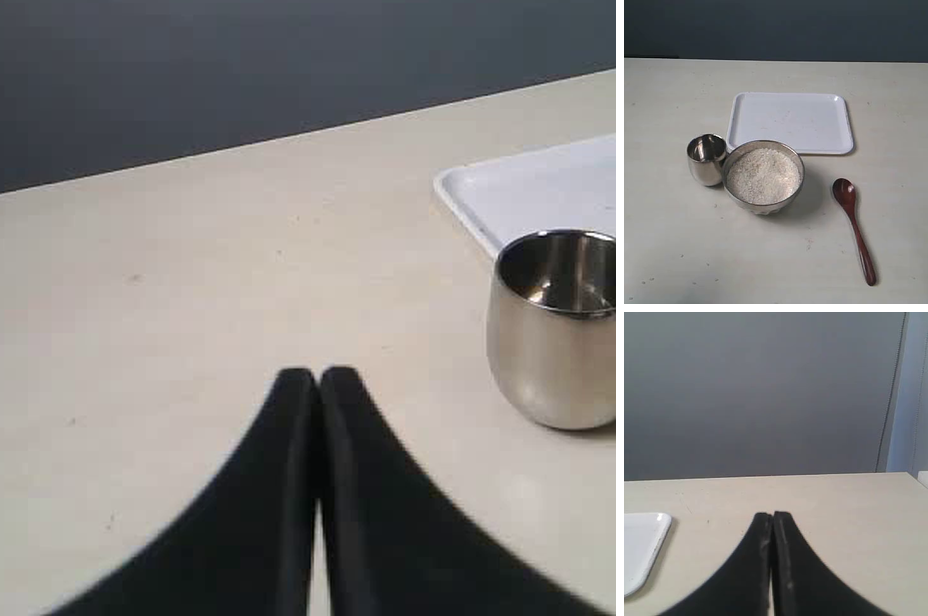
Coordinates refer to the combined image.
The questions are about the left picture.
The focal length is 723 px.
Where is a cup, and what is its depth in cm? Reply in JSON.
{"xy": [572, 329], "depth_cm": 32.4}
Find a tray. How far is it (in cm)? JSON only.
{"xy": [607, 183], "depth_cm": 57.3}
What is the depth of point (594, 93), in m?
0.736
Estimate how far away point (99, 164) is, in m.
0.942
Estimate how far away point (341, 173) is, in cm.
64.5
